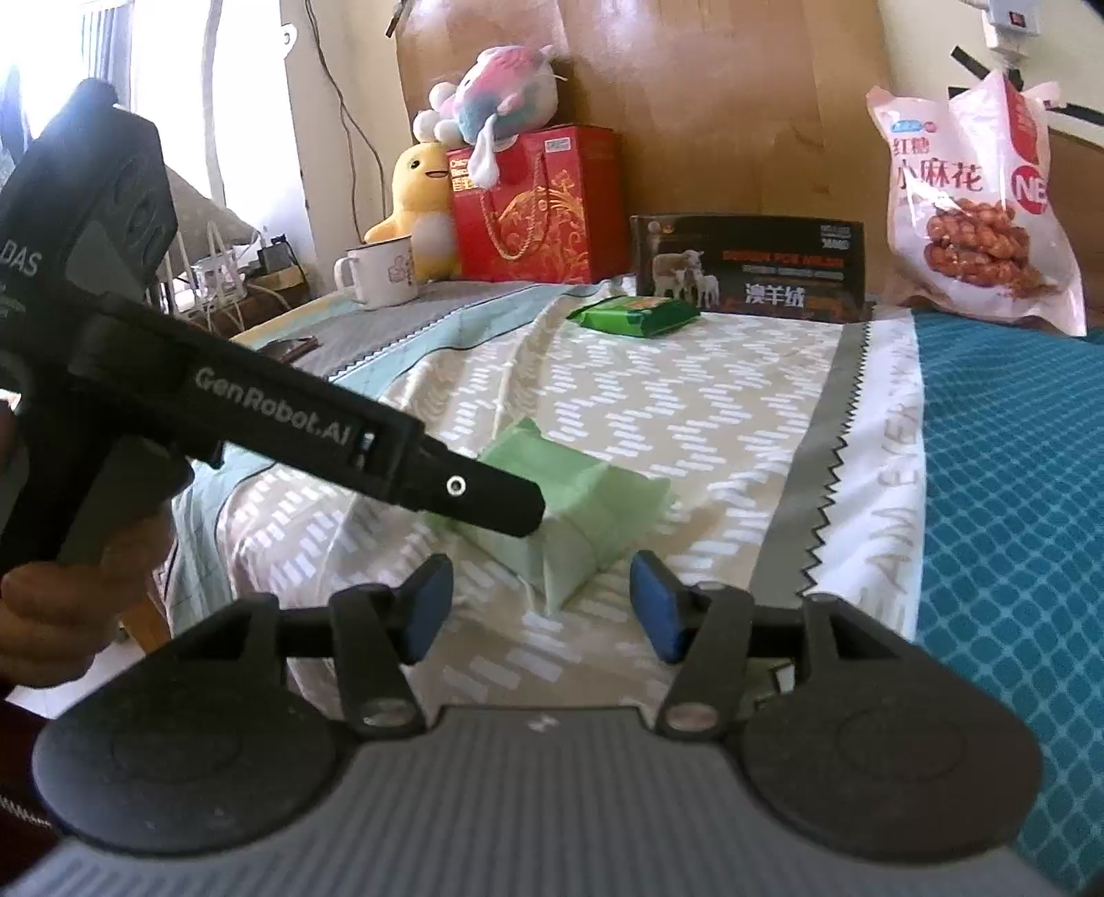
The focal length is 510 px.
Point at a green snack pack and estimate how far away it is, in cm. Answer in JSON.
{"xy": [626, 316], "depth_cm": 35.6}
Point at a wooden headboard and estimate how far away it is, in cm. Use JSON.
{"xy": [737, 104], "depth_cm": 46.6}
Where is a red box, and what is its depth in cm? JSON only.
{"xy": [553, 222], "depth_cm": 57.9}
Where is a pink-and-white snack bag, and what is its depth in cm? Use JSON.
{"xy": [952, 213], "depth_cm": 30.5}
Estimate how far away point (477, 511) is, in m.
0.136
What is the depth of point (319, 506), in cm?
21.9
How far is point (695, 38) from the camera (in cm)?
44.8
